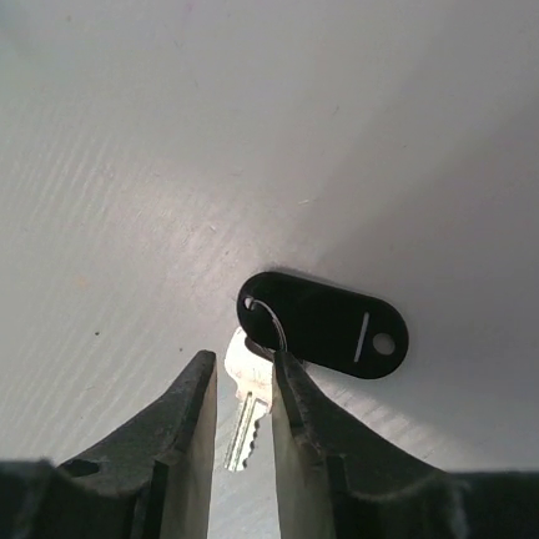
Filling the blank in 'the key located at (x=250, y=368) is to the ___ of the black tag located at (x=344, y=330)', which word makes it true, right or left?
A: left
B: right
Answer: A
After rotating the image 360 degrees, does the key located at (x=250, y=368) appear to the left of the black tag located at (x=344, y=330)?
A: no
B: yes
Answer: B
